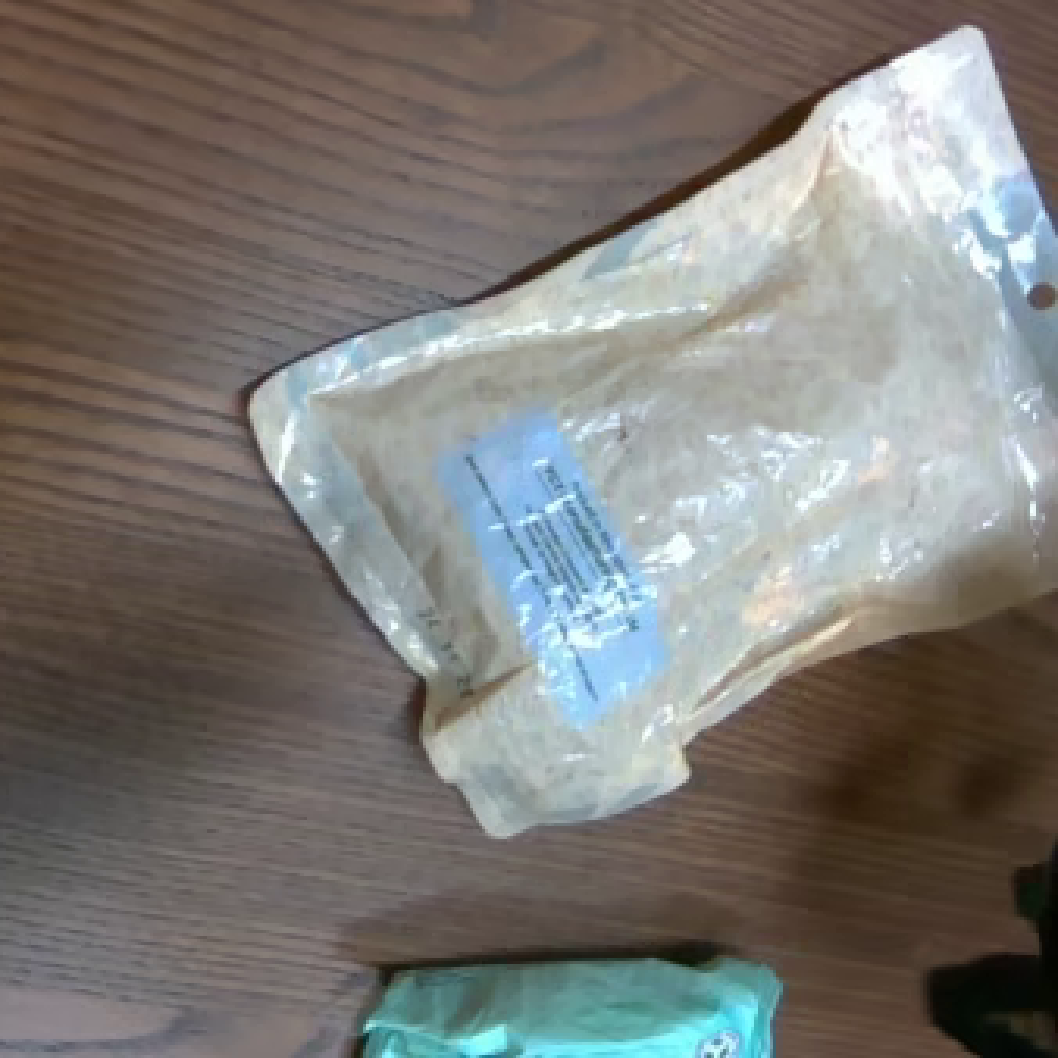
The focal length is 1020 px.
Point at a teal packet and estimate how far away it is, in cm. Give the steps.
Location: (577, 1009)
Endpoints: (377, 1007), (774, 1007)
Apparent size = 774 - 377 = 397 px
Actual size ≈ 11.3 cm
Distance from the camera = focal length · actual size / apparent size = 1020 · 11.3 / 397 = 29.0 cm
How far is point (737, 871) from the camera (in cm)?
30.4
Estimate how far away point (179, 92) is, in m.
0.257
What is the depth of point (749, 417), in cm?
26.5
